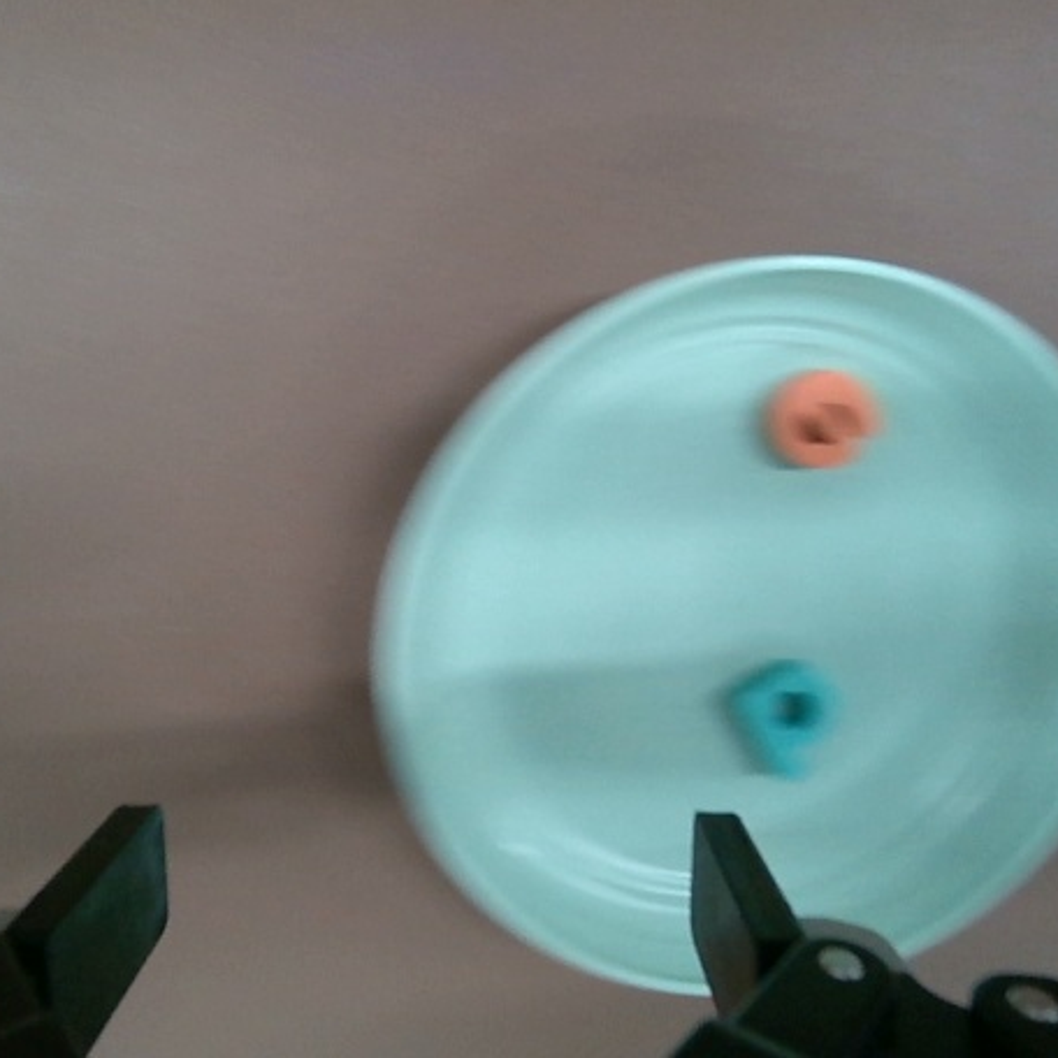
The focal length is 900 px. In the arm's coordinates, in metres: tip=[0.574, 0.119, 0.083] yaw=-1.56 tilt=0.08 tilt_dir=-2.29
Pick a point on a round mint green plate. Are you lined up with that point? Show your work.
Round mint green plate: pixel (516, 641)
Going straight down, the gripper lands at: (434, 693)
Gap right in the image ≈ 0.022 m
Gap up in the image ≈ 0.010 m
Image right, in the arm's axes = (cos(yaw), sin(yaw)) = (cos(-1.56), sin(-1.56)) = (0.011, -1.000)
Image up, in the arm's axes = (-sin(yaw), cos(yaw)) = (1.000, 0.011)
Move = gap right × image right + gap up × image up = 0.022 × (0.011, -1.000) + 0.010 × (1.000, 0.011) = (0.010, -0.022) m
New position = tip + move = (0.574, 0.119) + (0.010, -0.022) = (0.584, 0.097) m
Length of the move = √(0.010² + (-0.022)²) = 0.024 m
Lined up (within 0.02 m)? 0.024 ≥ 0.02, so no
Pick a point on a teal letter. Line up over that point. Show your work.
Teal letter: pixel (783, 718)
Going straight down, the gripper lands at: (434, 693)
Gap right in the image ≈ 0.097 m
Gap up in the image ≈ -0.017 m
Image right, in the arm's axes = (cos(yaw), sin(yaw)) = (cos(-1.56), sin(-1.56)) = (0.011, -1.000)
Image up, in the arm's axes = (-sin(yaw), cos(yaw)) = (1.000, 0.011)
Move = gap right × image right + gap up × image up = 0.097 × (0.011, -1.000) + (-0.017) × (1.000, 0.011) = (-0.016, -0.097) m
New position = tip + move = (0.574, 0.119) + (-0.016, -0.097) = (0.558, 0.022) m
Length of the move = √((-0.016)² + (-0.097)²) = 0.098 m
Already lined up (within 0.02 m)? 0.098 ≥ 0.02, so no
